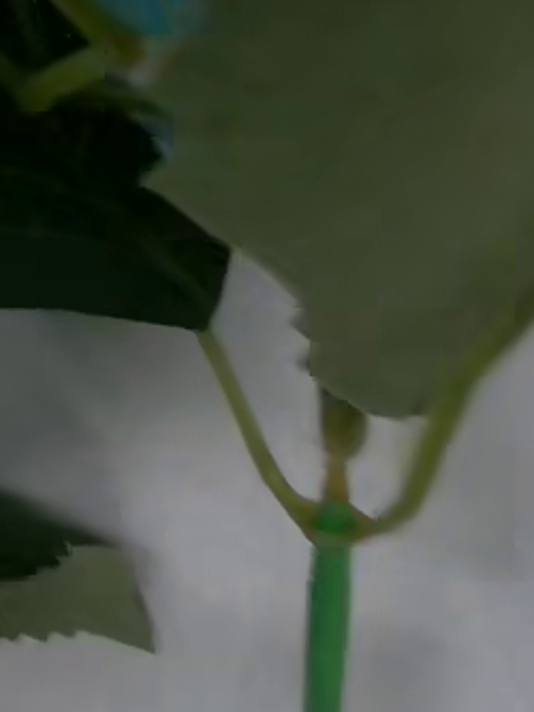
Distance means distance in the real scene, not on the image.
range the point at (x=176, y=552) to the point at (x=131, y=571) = 0.008 m
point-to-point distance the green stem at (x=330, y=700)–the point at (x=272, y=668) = 0.011 m
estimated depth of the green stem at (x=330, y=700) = 0.131 m
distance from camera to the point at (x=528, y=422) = 0.116 m
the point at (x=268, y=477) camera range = 0.119 m
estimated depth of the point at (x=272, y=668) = 0.129 m
